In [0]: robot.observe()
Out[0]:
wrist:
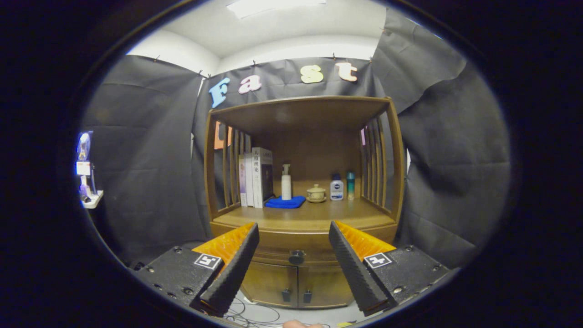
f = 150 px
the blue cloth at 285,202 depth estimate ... 22.2 inches
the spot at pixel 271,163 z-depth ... 27.6 inches
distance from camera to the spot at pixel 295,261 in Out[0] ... 11.7 inches
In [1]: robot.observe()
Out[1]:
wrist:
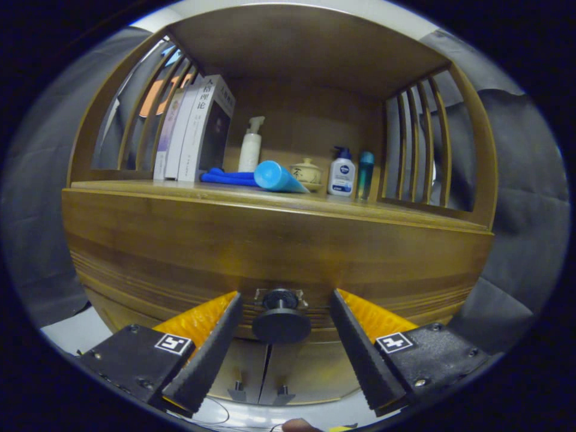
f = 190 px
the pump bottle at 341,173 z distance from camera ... 17.5 inches
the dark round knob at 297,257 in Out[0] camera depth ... 11.8 inches
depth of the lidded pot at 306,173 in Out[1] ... 15.9 inches
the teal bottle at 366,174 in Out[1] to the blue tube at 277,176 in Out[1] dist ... 14.0 inches
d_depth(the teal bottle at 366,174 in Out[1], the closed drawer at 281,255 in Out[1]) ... 13.1 inches
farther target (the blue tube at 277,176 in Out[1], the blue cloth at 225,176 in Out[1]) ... the blue cloth
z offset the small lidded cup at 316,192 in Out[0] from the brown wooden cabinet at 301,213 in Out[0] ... 5.0 inches
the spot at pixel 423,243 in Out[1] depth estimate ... 5.6 inches
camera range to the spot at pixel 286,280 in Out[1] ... 5.5 inches
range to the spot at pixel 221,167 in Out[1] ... 17.8 inches
